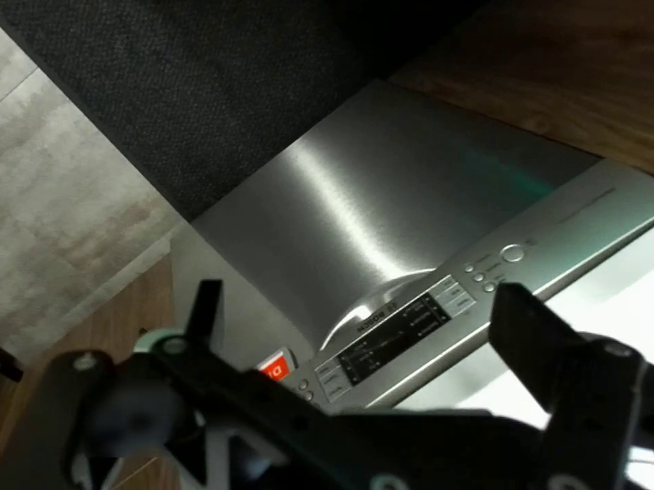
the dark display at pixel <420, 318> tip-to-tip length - 4.7 inches
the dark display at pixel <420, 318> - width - 1.5 inches
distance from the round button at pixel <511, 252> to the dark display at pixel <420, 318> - 4.4 inches
